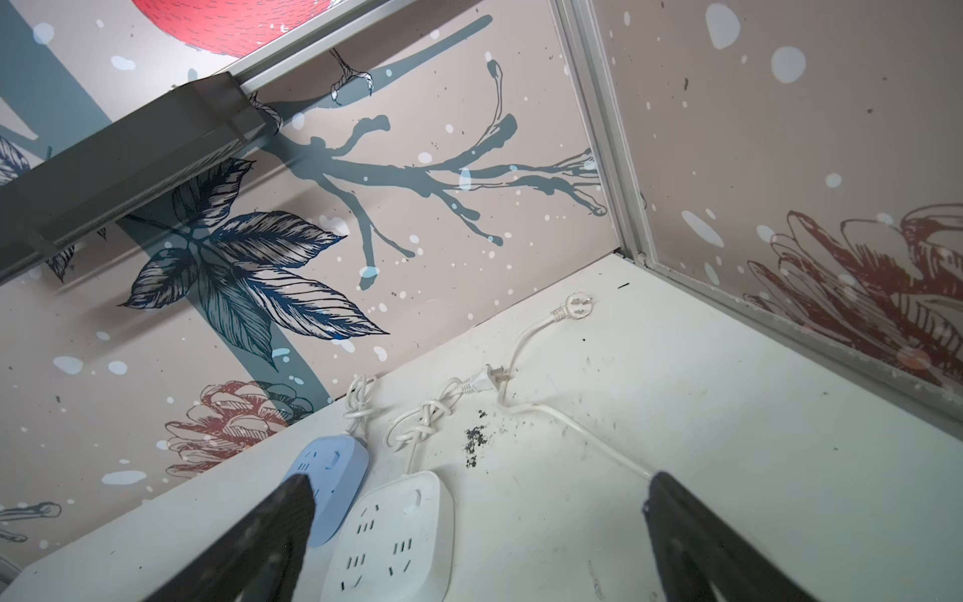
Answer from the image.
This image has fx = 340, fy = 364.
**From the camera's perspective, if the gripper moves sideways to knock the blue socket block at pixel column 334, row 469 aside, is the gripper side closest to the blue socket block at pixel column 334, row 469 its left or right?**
Left

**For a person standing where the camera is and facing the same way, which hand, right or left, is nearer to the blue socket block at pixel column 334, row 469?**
Left

